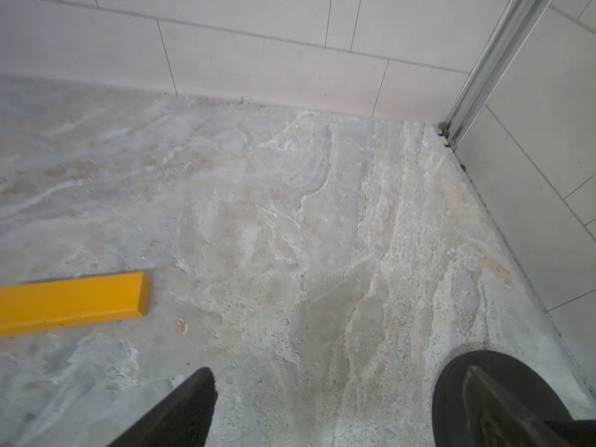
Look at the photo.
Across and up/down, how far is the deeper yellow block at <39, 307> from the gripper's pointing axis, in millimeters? You'd move 204 millimeters left and 32 millimeters down.
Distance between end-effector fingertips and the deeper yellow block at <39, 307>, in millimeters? About 218 millimeters straight-line.
